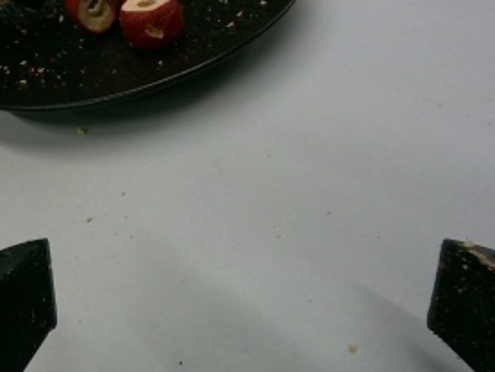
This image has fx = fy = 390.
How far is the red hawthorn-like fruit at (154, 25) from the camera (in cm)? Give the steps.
True span ~ 2.9 cm
Edge pixels: (122, 25), (183, 25)
Span in the image = 183 - 122 = 61 px
Depth = focal length * true span / span in the image = 390 * 2.9 / 61 = 18.5 cm
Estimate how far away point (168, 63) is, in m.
0.177
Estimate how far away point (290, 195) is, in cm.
14.2
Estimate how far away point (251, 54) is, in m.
0.197
